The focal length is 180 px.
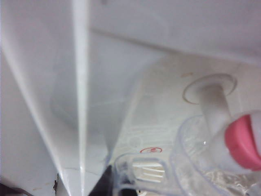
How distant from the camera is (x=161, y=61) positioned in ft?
0.402

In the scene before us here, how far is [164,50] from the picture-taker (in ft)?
0.389
